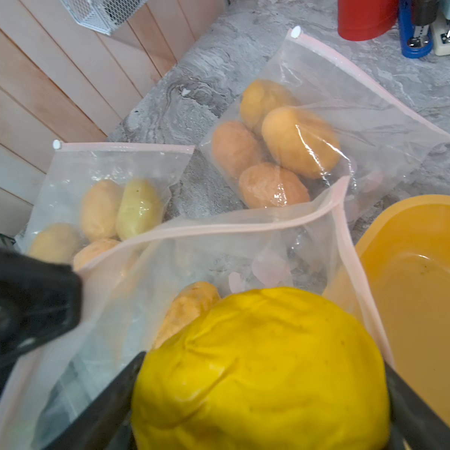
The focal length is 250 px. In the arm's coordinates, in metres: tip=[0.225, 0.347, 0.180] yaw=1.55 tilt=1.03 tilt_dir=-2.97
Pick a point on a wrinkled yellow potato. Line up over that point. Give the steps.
Wrinkled yellow potato: at (262, 342)
Spot straight below the gripper: (258, 365)
Error right in the picture ≈ 0.012 m
Error up in the picture ≈ 0.003 m
Picture right, in the arm's axes = (cos(yaw), sin(yaw)) = (cos(1.55), sin(1.55)) = (0.021, 1.000)
Picture up, in the arm's axes = (-sin(yaw), cos(yaw)) = (-1.000, 0.021)
Move = error right · picture right + error up · picture up = 0.012 · (0.021, 1.000) + 0.003 · (-1.000, 0.021) = (-0.003, 0.012) m
Target = tip + move = (0.225, 0.347) + (-0.003, 0.012) = (0.222, 0.359) m
Length of the move = √((-0.003)² + 0.012²) = 0.012 m
Lined up to begin with (within 0.02 m)? 0.012 < 0.02, so yes
